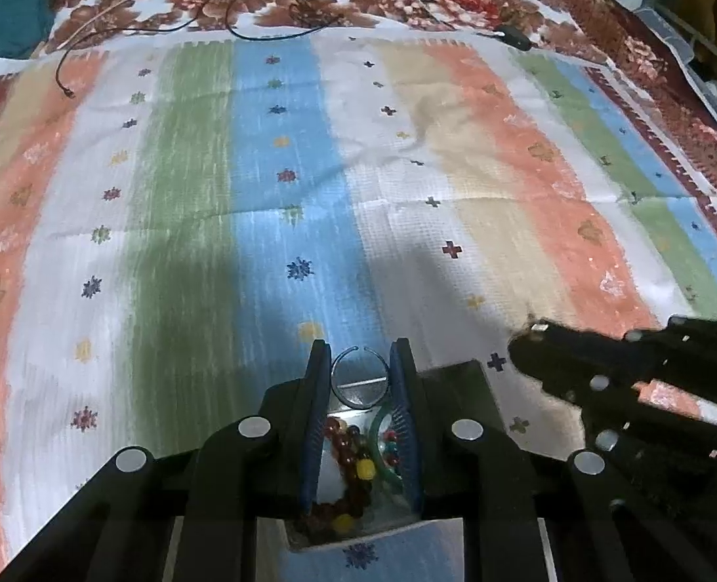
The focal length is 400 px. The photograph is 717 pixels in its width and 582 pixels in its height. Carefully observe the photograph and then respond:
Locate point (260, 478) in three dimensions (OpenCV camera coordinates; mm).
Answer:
(-19, 37, 71)

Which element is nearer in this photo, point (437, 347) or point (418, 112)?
point (437, 347)

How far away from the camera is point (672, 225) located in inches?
17.82

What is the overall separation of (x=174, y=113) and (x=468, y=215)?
36.5 centimetres

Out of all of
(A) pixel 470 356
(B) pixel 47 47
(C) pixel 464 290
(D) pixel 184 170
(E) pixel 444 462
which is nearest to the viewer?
(E) pixel 444 462

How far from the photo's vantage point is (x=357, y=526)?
9.12 inches

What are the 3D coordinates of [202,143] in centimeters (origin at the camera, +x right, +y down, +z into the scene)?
(-17.3, -16.0, 40.0)

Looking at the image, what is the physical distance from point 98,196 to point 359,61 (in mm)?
407

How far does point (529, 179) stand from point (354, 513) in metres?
0.40

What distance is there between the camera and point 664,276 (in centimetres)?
39.5

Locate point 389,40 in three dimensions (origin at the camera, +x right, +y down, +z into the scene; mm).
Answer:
(53, -417, 581)

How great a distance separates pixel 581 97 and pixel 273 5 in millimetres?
599

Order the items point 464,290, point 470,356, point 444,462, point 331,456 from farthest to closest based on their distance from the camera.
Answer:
1. point 464,290
2. point 470,356
3. point 331,456
4. point 444,462

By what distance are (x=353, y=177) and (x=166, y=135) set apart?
8.83 inches

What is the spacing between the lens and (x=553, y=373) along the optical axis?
0.14 meters

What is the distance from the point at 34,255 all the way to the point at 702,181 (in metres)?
1.03

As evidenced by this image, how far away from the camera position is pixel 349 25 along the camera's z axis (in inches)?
23.47

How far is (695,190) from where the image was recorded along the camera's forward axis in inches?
20.59

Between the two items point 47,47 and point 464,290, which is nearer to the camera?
point 464,290

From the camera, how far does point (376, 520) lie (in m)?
0.24

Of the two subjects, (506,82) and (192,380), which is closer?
(192,380)

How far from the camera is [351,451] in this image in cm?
25.7

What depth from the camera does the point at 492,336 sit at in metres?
0.33
